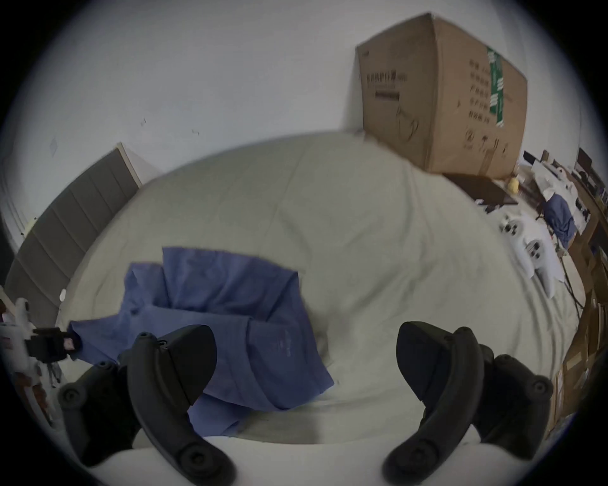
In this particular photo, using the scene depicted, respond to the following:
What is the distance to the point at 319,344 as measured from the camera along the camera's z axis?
179 mm

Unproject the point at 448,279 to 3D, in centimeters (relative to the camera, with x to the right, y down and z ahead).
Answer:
(20.7, 5.1, 20.1)

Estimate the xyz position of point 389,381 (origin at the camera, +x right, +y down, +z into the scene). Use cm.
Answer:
(8.9, 14.4, 13.8)

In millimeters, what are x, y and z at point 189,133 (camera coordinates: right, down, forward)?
(-653, -630, 775)

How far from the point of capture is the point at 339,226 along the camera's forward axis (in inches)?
11.99

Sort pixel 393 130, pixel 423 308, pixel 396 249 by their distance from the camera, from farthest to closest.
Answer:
pixel 393 130 > pixel 396 249 > pixel 423 308

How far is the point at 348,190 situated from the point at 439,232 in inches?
8.30

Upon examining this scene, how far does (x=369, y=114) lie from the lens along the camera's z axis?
28.01 inches

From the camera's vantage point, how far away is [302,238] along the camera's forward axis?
0.971ft

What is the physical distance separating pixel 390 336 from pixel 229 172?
0.658m

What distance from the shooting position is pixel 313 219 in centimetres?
32.6

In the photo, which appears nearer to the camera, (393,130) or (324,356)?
(324,356)

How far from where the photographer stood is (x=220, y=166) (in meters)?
0.667

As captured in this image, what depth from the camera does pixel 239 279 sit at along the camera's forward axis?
24.6 cm

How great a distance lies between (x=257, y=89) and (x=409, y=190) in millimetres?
864

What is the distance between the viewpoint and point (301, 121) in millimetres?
818

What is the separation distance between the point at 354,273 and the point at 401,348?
0.153 m

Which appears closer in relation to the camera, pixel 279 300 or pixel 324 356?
pixel 324 356

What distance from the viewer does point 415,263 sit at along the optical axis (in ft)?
0.754

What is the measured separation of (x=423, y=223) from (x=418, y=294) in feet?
0.490

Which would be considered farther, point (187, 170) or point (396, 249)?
point (187, 170)

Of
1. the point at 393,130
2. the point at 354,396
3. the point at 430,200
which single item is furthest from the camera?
the point at 393,130

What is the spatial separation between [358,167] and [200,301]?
1.611ft
